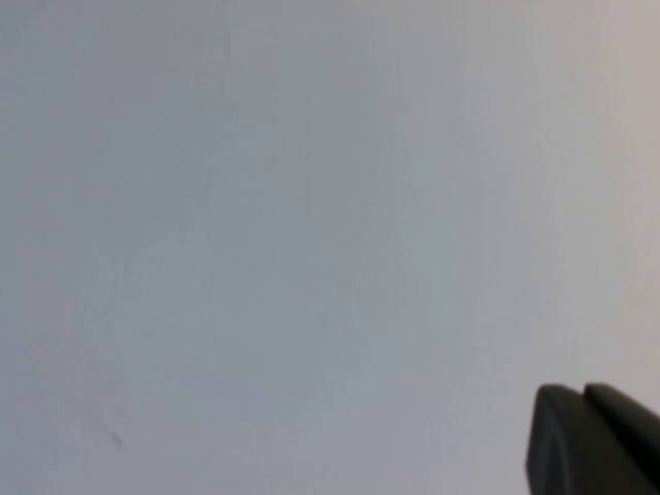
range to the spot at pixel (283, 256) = 37.7 centimeters.
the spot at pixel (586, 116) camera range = 38.7 centimeters.
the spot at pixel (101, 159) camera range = 36.8 centimeters.
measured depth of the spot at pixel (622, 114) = 38.9 centimeters.
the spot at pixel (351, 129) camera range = 37.7 centimeters.
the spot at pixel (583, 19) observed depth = 38.4 centimeters.
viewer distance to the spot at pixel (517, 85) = 38.3 centimeters.
